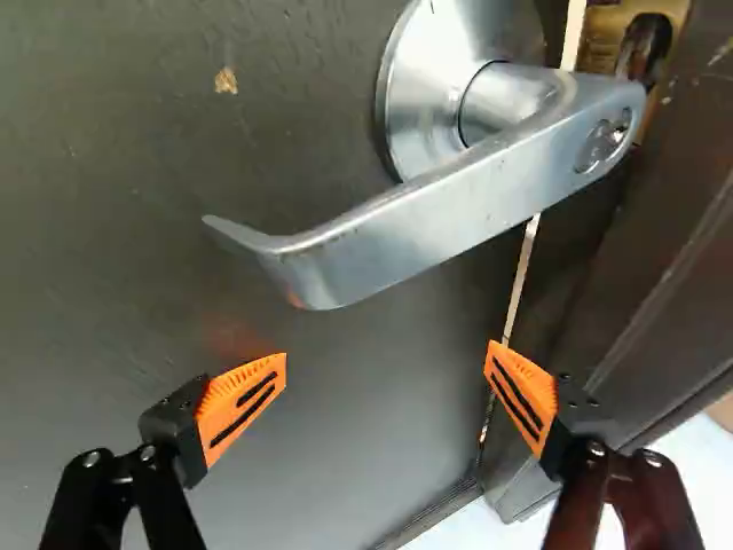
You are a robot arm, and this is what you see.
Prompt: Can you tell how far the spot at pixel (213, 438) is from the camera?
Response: approximately 11.8 cm

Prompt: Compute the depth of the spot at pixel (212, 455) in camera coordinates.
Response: approximately 11.8 cm

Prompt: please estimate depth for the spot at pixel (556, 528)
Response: approximately 7.9 cm

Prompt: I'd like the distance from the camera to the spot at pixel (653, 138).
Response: approximately 11.6 cm

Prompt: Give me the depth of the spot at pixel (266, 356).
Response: approximately 16.3 cm

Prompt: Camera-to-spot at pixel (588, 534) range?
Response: approximately 7.7 cm

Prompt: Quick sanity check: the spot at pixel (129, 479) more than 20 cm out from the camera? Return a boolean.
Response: false

